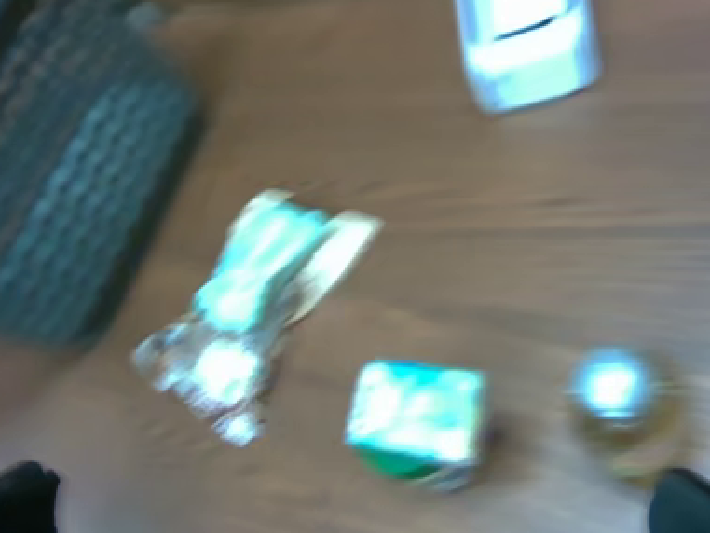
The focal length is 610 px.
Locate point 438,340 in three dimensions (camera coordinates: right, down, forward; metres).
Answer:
(0.068, 0.059, 0.485)

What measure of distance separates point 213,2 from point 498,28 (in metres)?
0.549

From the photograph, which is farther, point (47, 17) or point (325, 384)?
point (47, 17)

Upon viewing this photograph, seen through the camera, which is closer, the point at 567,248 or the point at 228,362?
the point at 567,248

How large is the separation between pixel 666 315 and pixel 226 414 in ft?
1.202

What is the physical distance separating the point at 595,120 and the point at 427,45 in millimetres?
215

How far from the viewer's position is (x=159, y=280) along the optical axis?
0.689 meters

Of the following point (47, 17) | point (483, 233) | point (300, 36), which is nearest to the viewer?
point (483, 233)

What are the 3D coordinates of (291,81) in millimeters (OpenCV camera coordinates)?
(-75, -221, 725)

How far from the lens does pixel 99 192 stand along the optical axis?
64.0 centimetres

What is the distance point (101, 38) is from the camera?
610 millimetres

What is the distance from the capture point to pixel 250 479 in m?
0.518

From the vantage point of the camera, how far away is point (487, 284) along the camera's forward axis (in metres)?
0.485

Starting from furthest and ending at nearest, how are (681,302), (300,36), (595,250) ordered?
(300,36) > (595,250) > (681,302)

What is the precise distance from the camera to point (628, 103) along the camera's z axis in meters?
0.491

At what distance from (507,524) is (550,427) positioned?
0.071m

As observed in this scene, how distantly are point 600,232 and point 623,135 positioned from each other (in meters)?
0.089

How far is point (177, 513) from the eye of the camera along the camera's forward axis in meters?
0.540

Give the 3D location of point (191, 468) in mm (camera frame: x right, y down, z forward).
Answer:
(-150, 186, 554)

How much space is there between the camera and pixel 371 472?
0.465 meters

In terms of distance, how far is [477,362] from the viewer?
461 millimetres

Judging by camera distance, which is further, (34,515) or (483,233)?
(483,233)

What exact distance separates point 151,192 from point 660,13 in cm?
54.6
